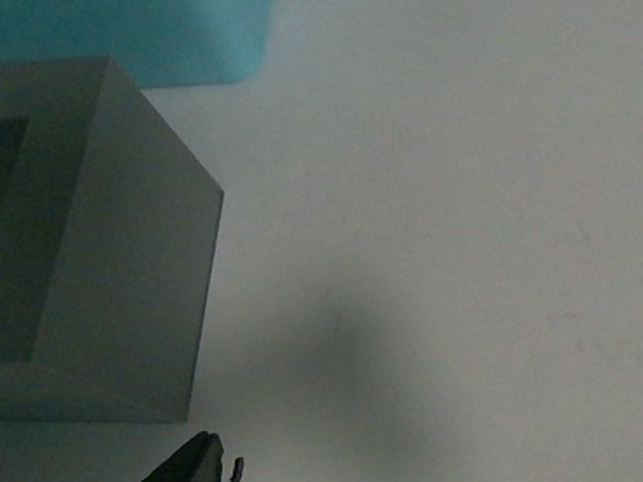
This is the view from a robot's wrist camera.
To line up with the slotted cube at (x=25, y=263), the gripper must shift left.
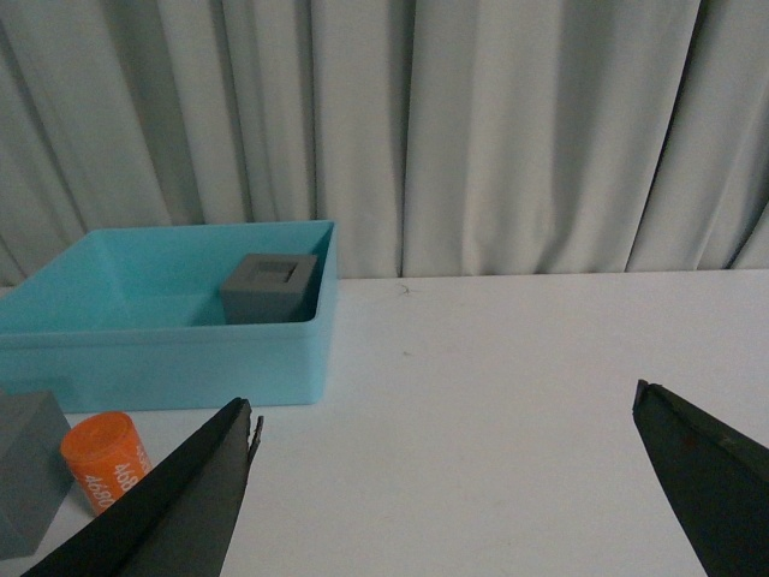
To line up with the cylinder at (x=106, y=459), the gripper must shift left.
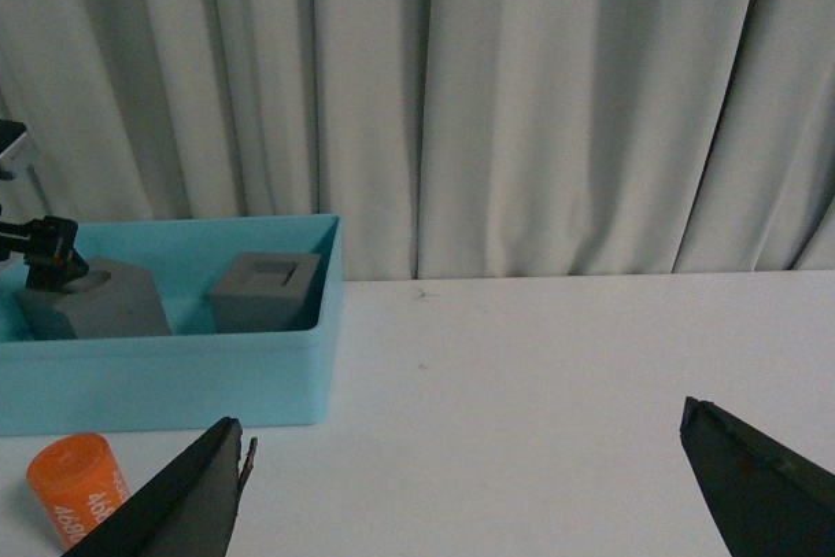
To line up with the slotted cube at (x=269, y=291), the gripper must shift left.
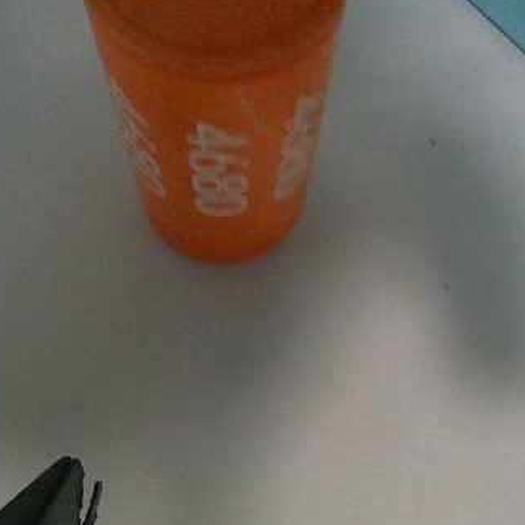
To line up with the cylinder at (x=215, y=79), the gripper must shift left.
